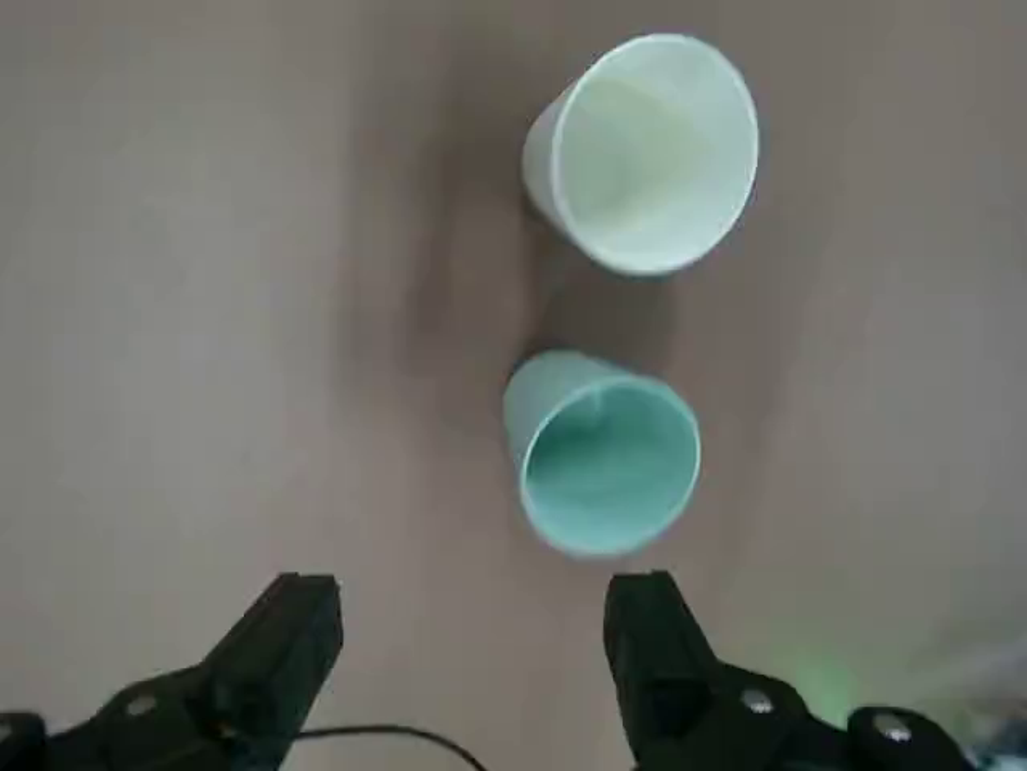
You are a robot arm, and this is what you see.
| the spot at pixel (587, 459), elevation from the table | 28 mm |
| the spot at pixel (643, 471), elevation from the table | 63 mm |
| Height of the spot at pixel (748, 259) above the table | 0 mm |
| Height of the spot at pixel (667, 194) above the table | 39 mm |
